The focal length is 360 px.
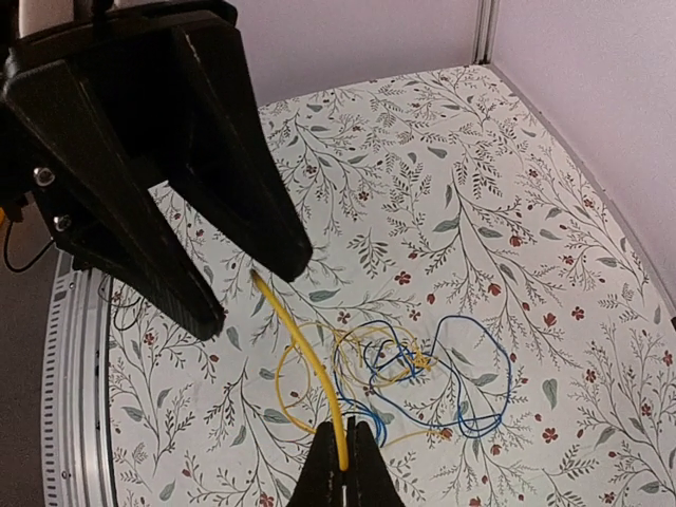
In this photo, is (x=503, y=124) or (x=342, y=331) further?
(x=503, y=124)

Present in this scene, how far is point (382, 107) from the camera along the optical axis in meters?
0.560

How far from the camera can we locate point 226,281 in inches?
16.52

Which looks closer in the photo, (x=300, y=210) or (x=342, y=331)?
(x=342, y=331)

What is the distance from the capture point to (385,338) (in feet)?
1.193

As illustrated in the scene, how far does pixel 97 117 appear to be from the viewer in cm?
6.6

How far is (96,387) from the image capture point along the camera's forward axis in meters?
0.359

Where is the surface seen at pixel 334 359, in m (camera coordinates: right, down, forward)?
(-0.005, 0.111, 0.358)

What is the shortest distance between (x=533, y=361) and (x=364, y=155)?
349mm

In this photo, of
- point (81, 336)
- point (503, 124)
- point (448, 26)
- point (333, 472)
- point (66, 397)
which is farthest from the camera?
point (448, 26)

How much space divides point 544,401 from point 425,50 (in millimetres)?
649

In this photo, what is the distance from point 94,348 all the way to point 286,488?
1.002ft

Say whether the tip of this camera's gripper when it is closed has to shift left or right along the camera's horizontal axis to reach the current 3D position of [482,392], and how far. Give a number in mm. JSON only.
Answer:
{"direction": "right", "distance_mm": 141}

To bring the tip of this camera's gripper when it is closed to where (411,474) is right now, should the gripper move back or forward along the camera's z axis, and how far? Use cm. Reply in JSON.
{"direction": "forward", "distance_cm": 19.6}

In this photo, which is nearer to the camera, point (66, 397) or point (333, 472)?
point (333, 472)

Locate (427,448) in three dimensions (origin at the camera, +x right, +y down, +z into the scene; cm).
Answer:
(8.3, 18.7, 30.1)

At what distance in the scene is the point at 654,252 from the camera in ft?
1.204

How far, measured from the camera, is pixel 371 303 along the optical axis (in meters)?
0.386

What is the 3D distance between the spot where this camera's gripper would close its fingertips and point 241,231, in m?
0.066

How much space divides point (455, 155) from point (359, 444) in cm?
47.8

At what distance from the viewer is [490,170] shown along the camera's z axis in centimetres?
46.7

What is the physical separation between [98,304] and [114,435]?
18.4 centimetres

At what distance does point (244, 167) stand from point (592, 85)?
21.76 inches

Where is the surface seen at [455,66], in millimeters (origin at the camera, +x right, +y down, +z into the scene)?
(249, -396, 673)

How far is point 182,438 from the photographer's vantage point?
324mm

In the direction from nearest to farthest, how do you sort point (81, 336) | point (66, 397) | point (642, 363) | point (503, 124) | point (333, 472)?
point (333, 472), point (642, 363), point (66, 397), point (81, 336), point (503, 124)

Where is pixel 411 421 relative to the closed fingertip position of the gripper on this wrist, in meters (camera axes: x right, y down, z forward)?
(0.068, 0.112, 0.223)
